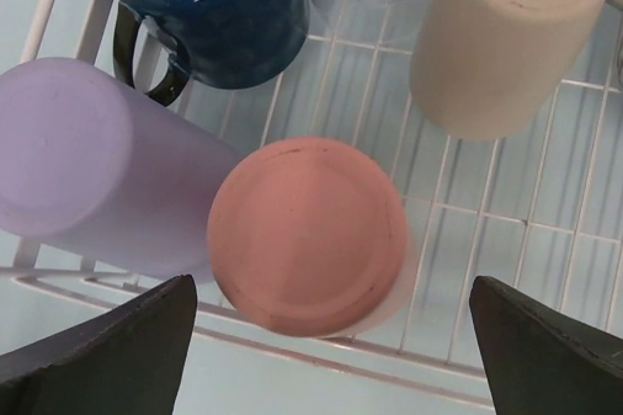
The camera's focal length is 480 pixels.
[request] A vertical line starts at the photo's centre and slides sideways. To cross the ribbed beige mug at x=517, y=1 before reaching a side edge, which way should it slide, left or right?
A: right
B: left
[reply] A
[request] If you kept only the pixel columns with index above width / 2, would the ribbed beige mug still be visible?
A: no
B: yes
[reply] B
